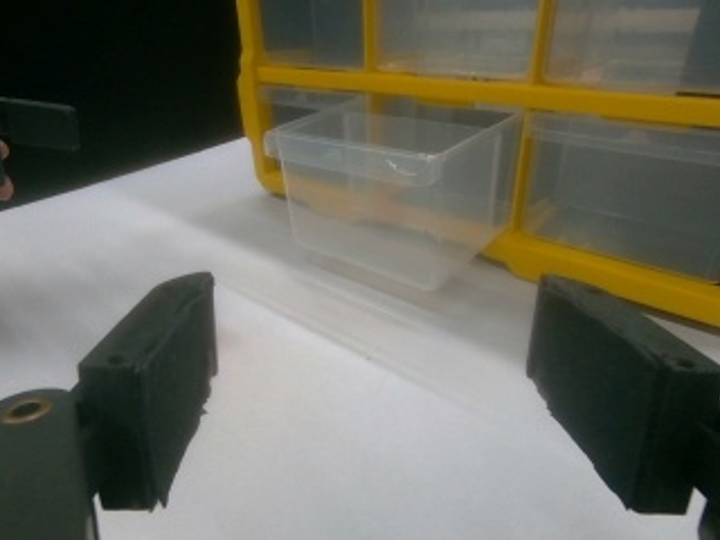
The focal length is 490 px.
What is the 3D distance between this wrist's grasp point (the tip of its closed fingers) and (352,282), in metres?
0.224

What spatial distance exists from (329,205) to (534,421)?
16.1cm

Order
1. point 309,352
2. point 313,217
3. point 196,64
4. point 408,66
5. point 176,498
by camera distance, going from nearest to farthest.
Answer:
point 176,498 → point 309,352 → point 313,217 → point 408,66 → point 196,64

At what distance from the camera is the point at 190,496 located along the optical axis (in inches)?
7.65

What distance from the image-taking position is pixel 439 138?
31.1cm

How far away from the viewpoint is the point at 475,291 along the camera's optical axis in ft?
1.055

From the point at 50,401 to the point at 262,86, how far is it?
41.0 centimetres

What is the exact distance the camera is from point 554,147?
11.59 inches

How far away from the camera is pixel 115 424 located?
6.1 centimetres

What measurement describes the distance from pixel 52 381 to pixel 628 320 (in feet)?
0.921

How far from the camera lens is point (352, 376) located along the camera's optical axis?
0.254 m

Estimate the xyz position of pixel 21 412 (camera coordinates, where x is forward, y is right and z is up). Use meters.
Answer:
(0.058, -0.042, -0.018)

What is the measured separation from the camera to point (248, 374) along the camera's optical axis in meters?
0.257

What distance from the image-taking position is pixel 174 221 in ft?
1.447

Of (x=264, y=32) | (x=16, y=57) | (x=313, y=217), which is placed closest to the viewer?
(x=313, y=217)

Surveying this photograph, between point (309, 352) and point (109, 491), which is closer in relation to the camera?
point (109, 491)

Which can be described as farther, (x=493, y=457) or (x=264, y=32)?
(x=264, y=32)

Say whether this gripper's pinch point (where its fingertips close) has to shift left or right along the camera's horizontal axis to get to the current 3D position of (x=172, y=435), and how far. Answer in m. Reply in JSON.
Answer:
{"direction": "left", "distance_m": 0.029}

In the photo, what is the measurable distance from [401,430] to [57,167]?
19.53 inches

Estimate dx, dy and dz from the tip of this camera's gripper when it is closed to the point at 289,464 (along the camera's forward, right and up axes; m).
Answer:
(0.094, -0.032, -0.076)

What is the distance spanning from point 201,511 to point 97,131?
19.44 inches

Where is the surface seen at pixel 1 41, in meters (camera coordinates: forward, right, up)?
(0.450, -0.349, 0.223)

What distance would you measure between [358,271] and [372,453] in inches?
6.28

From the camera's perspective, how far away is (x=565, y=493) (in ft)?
0.631

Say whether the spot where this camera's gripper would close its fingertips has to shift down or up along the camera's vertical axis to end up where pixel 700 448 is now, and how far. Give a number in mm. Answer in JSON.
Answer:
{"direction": "down", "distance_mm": 17}

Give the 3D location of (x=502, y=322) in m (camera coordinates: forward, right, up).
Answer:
(0.290, 0.082, -0.031)

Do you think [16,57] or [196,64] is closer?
[16,57]
